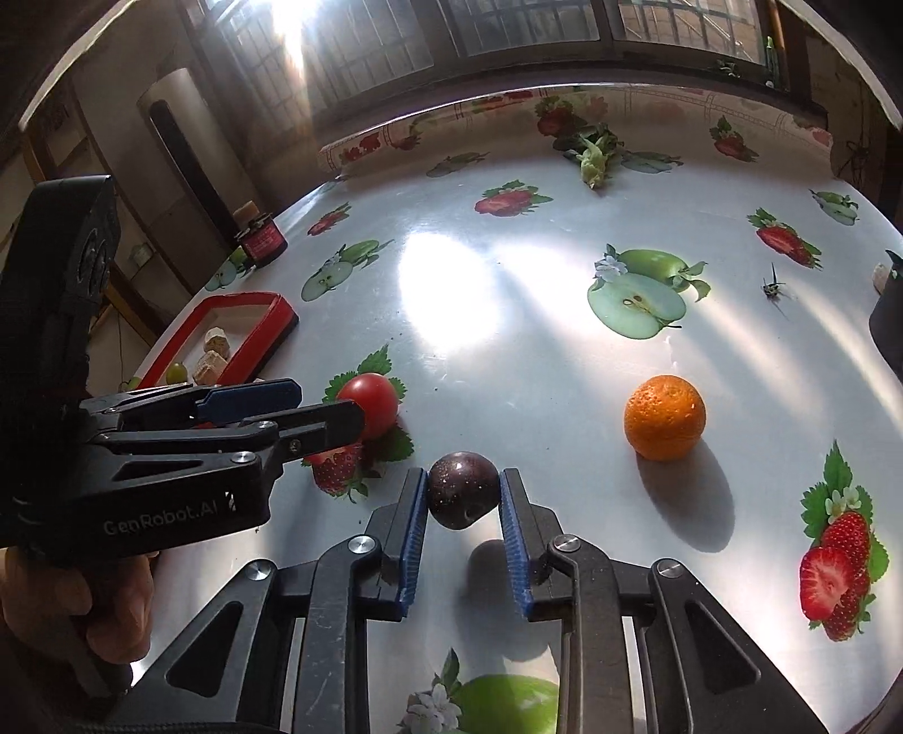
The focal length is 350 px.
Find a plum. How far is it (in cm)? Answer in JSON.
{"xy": [462, 485], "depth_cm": 11.1}
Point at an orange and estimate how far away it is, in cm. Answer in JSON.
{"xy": [666, 411], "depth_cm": 11.1}
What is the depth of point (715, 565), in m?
0.094
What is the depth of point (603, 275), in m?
0.200
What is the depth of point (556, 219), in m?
0.254
